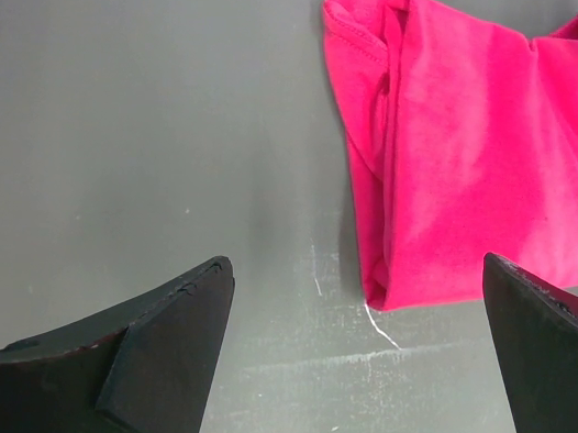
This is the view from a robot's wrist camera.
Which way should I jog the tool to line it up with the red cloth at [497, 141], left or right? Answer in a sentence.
It's right for the red cloth.
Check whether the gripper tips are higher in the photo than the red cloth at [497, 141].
No.
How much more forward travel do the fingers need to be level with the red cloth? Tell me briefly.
Approx. 4.6 inches.
